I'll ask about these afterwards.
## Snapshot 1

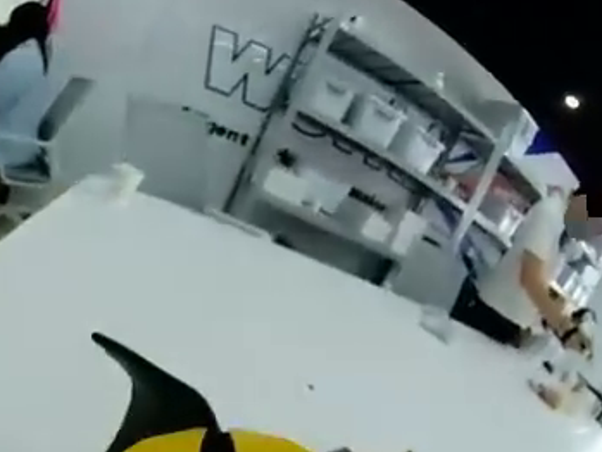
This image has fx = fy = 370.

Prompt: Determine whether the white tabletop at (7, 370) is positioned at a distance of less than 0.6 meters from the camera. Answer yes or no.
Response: yes

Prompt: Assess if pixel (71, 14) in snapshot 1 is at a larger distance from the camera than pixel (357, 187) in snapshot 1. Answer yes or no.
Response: no

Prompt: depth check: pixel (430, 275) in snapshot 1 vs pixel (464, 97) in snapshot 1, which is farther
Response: pixel (464, 97) in snapshot 1

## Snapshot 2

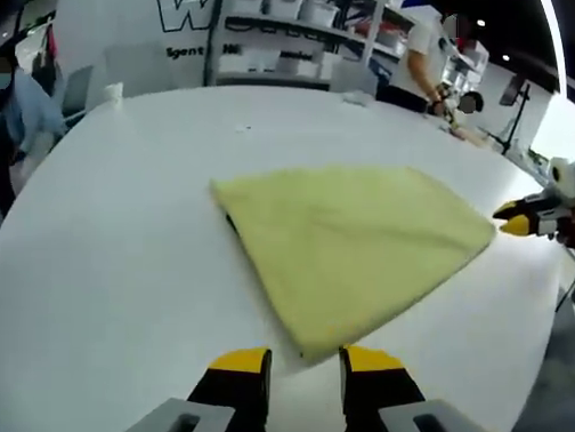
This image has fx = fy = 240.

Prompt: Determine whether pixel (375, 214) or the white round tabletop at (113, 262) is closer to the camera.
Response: the white round tabletop at (113, 262)

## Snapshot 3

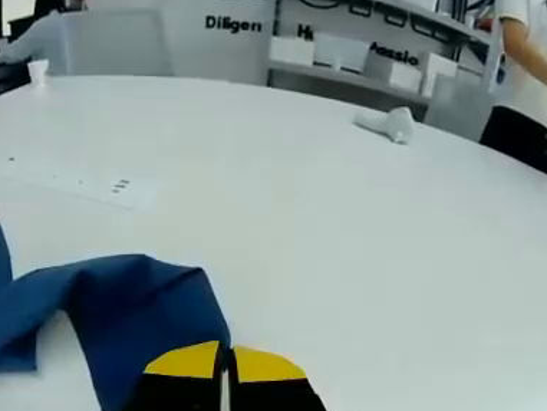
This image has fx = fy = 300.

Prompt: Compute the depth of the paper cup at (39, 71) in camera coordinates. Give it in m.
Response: around 0.62 meters

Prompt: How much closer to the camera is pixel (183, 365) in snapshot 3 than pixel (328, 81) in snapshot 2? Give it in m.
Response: 2.05 meters

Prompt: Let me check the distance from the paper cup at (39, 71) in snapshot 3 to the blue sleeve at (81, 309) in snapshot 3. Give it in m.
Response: around 0.85 meters

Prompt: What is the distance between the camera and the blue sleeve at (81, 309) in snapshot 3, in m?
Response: around 0.16 meters

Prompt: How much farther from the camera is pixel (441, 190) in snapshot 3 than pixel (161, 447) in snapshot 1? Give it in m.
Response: 0.34 meters

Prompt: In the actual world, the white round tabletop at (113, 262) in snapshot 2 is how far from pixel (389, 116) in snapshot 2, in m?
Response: around 1.03 meters

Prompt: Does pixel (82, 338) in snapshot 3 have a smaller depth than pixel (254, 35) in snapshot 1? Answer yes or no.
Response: yes

